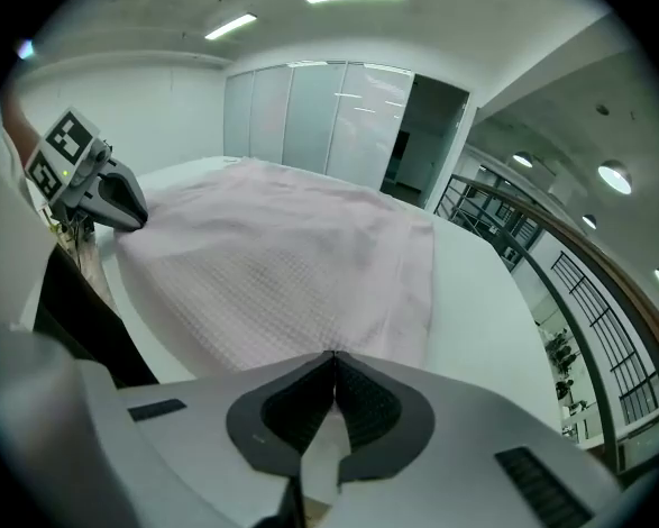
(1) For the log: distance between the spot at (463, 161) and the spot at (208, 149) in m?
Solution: about 7.13 m
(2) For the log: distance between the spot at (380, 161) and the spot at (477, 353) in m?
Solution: about 3.15 m
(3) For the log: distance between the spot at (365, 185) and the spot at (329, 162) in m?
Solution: about 0.83 m
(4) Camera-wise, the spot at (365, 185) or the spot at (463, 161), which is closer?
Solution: the spot at (365, 185)
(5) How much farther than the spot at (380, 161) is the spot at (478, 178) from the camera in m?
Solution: about 1.39 m
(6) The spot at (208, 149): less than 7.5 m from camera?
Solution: yes
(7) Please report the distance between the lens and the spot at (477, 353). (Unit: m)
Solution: about 0.15 m
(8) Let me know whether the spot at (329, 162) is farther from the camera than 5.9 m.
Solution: no
